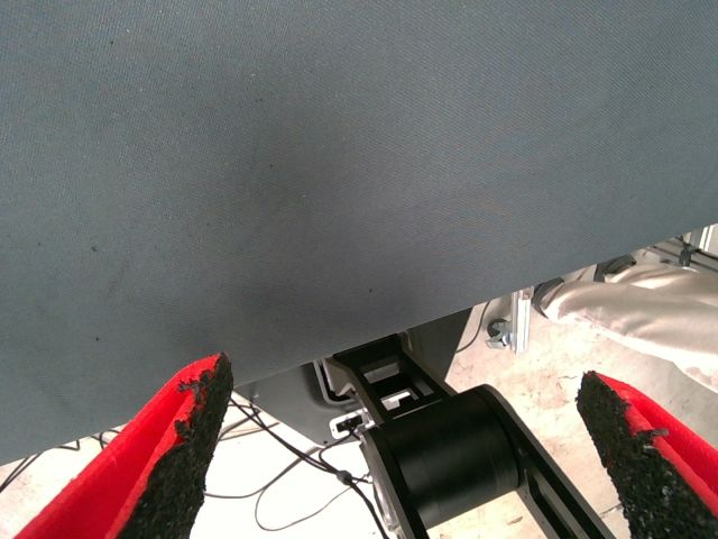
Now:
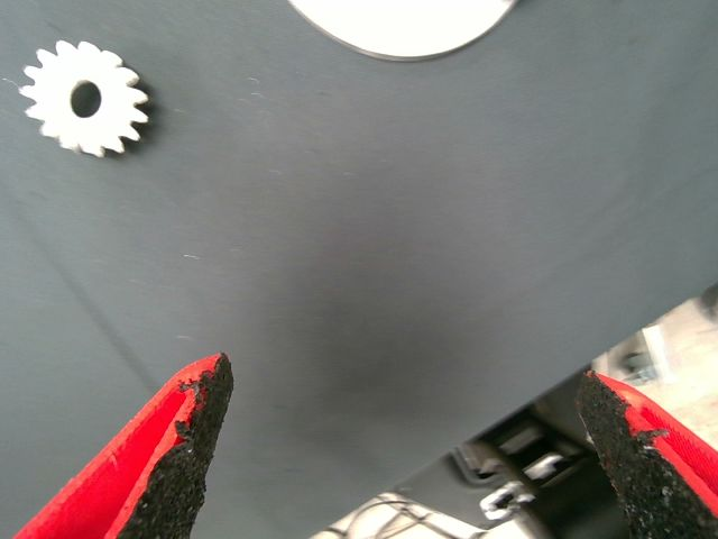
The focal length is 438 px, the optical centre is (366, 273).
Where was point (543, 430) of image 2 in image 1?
[406, 366]
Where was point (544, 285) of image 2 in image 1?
[479, 195]
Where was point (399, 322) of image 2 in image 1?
[295, 184]
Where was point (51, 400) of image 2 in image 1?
out of view
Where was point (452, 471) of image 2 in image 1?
[310, 388]
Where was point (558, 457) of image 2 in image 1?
[414, 394]
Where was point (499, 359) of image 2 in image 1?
[402, 268]
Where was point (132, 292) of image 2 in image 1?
out of view
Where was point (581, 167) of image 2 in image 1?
[567, 64]
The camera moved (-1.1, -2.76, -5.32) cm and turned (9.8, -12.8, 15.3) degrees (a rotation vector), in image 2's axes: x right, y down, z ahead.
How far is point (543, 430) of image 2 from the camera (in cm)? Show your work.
Same point in image 1: (406, 366)
Lens distortion: small
Without the rotation = (406, 366) rotated by (-9.8, 12.8, -15.3) degrees = (549, 425)
Disparity in x = 549 − 543 = 6 px, too small to triangulate
Depth ≈ 73.9 cm
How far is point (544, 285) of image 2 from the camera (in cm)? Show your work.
Same point in image 1: (479, 195)
Lens distortion: small
Without the rotation = (479, 195) rotated by (-9.8, 12.8, -15.3) degrees = (570, 225)
Disparity in y = 225 − 285 = -60 px
Pixels from centre = 225 − 273 = -48 px
Depth = (focal length × move down − pixels from centre × move ahead) / disparity = (438 × (-2.76) − (-48) × (-5.32)) / (-60) = (-1208.88 − 255.36) / (-60) = -1464.24 / (-60) = 24.4 cm
